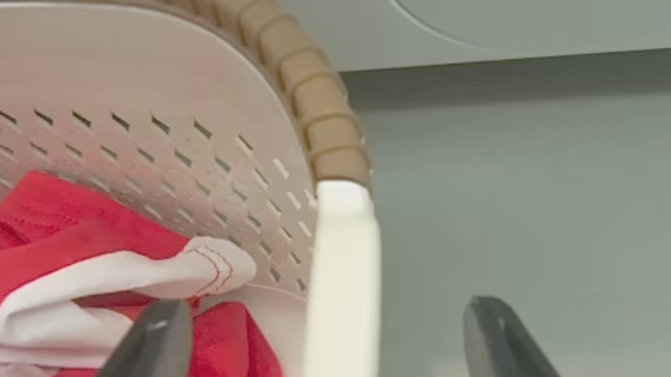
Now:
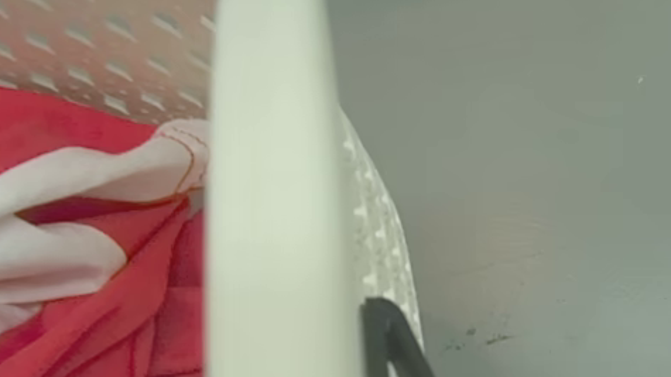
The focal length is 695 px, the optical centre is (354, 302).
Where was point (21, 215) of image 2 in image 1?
moved
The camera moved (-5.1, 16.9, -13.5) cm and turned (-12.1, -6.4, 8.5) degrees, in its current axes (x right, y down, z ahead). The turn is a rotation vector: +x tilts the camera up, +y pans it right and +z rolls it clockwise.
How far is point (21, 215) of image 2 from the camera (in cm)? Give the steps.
In image 1: it moved, so can't triangulate
Estimated depth ≈ 16.8 cm
